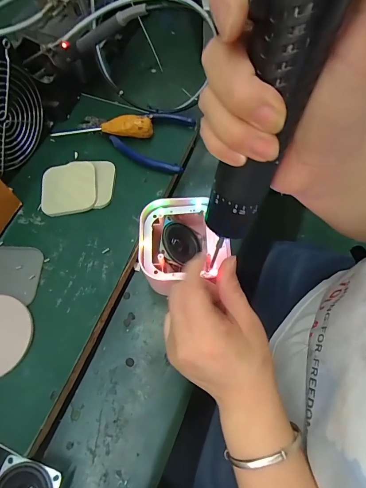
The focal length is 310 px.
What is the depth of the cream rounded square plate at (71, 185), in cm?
36.8
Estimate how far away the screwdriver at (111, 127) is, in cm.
40.2
